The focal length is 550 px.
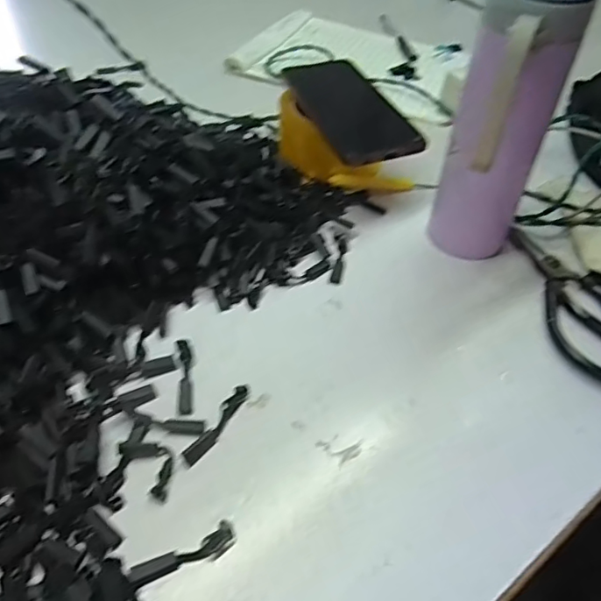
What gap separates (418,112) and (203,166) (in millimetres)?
304

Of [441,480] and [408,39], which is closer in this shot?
[441,480]

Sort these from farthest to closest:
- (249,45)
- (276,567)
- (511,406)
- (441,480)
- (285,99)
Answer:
1. (249,45)
2. (285,99)
3. (511,406)
4. (441,480)
5. (276,567)

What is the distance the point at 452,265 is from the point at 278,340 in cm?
16.1

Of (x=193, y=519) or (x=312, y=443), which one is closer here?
(x=193, y=519)

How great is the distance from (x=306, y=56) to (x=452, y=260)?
367mm

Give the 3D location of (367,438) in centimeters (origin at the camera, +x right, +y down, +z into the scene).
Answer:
(4.1, 8.4, 33.3)

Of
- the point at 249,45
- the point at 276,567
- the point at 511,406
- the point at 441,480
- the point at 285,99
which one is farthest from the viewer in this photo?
the point at 249,45

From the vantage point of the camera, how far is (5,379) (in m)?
0.320

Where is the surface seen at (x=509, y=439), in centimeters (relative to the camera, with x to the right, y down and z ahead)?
(13.0, 8.7, 34.0)

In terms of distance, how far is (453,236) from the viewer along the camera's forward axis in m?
0.441

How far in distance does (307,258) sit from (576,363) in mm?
207

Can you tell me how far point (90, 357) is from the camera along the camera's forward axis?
1.179ft

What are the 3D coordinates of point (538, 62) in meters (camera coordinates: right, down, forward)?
(0.139, -0.139, 0.320)

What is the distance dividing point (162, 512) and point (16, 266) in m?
0.182

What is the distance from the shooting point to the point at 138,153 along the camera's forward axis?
37.7 centimetres

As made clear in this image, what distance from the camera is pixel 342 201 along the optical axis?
19.23 inches

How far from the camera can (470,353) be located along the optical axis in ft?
1.254

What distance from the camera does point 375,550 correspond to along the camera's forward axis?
0.291 meters

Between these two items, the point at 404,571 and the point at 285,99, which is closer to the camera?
the point at 404,571

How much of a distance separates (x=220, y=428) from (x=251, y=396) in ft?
0.098

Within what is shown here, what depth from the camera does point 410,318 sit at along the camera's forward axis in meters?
0.399

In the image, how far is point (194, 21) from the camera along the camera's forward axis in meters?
0.828
